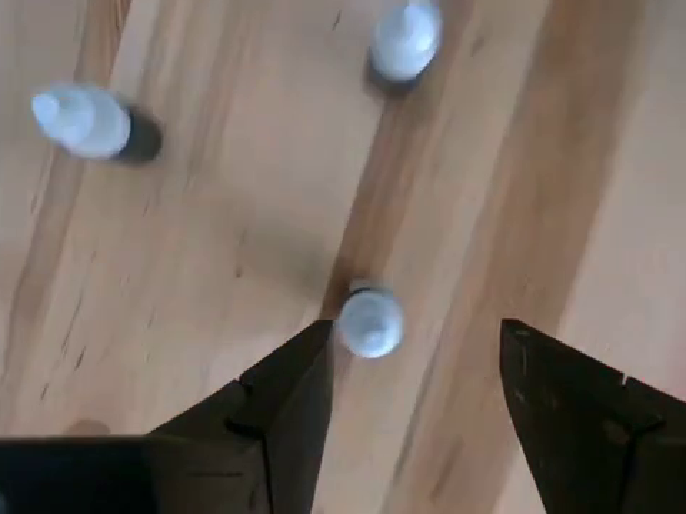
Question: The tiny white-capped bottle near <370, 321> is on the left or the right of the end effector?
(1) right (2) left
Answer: 2

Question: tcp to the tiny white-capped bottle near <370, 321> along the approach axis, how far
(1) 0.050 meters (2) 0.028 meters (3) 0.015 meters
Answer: 3

